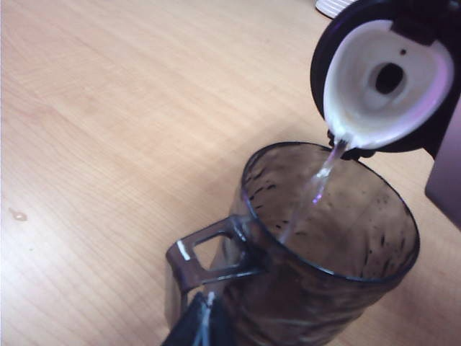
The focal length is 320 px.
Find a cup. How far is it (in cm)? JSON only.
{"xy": [293, 292], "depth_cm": 11.6}
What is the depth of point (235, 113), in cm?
35.3
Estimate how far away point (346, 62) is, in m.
0.158
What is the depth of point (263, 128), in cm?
34.5
